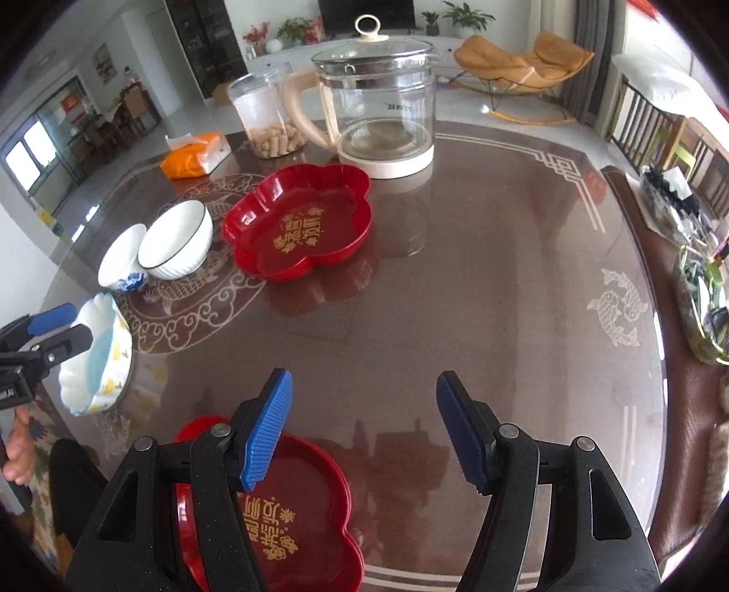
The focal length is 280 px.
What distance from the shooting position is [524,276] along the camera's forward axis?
0.256 m

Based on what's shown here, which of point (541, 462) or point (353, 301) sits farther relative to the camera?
point (353, 301)

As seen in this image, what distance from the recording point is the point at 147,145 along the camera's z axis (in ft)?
7.761

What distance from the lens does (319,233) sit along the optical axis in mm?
311

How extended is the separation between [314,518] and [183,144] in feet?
2.063

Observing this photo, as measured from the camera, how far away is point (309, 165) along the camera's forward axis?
0.328 metres

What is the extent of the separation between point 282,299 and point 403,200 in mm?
187

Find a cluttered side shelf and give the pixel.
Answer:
(697, 254)

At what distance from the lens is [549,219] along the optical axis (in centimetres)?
28.9

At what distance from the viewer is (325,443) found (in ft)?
0.678

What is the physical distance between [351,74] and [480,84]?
6.407ft

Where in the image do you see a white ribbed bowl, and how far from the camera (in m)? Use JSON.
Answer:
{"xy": [175, 243], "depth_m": 0.325}

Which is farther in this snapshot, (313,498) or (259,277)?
(259,277)

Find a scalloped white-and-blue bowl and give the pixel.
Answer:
(98, 359)

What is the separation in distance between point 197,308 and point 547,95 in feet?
8.843

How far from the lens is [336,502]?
160mm

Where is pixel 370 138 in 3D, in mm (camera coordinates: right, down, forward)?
(13, -220, 335)

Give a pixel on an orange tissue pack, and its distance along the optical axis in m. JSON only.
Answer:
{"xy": [196, 154], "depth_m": 0.417}

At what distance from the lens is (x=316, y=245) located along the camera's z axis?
30.2 cm

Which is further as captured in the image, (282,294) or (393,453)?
(282,294)

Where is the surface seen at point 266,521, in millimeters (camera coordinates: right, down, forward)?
(-75, 176, 164)
